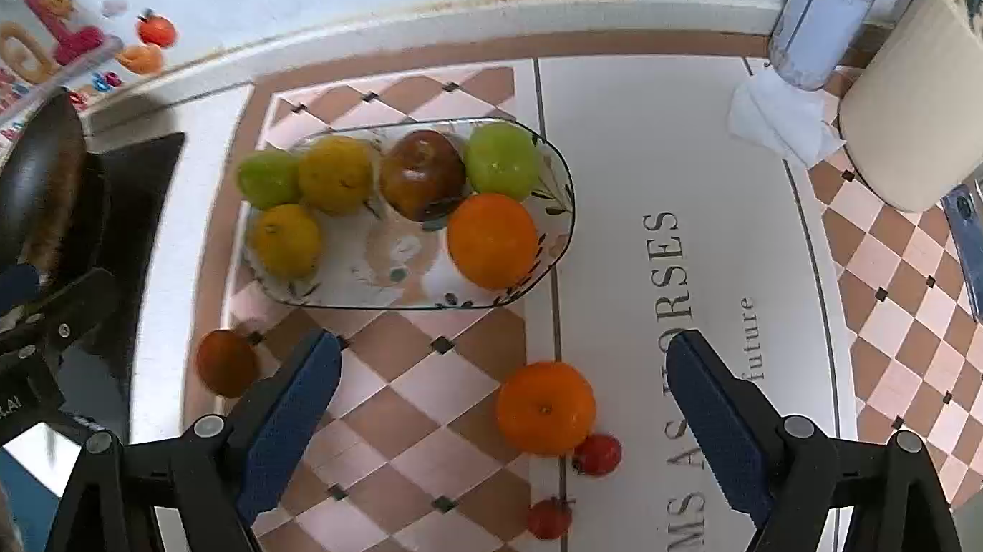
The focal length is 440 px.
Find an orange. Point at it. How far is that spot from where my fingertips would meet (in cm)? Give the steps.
Where the fingertips would meet: at (505, 334), depth ≈ 12.9 cm
Orange: at (490, 234), depth ≈ 27.9 cm
Forward = object depth - fingertip depth = 27.9 - 12.9 = 15.0 cm
Right of the fingertips ≈ -0.8 cm
Down from the fingertips ≈ -2.2 cm
Distance = sqrt(forward^2 + right^2 + down^2) = sqrt(15.0^2 + (-0.8)^2 + (-2.2)^2) = 15.2 cm
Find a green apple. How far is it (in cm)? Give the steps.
Pixel: (502, 161)
Edge pixels: (465, 161), (538, 161)
Apparent size = 538 - 465 = 73 px
Physical size ≈ 5.2 cm
Distance = focal length * physical size / apparent size = 440 * 5.2 / 73 = 31.3 cm
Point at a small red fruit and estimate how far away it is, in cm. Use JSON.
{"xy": [598, 454], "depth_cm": 25.0}
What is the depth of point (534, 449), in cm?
24.5
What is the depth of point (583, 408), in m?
0.249
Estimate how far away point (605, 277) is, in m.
0.326
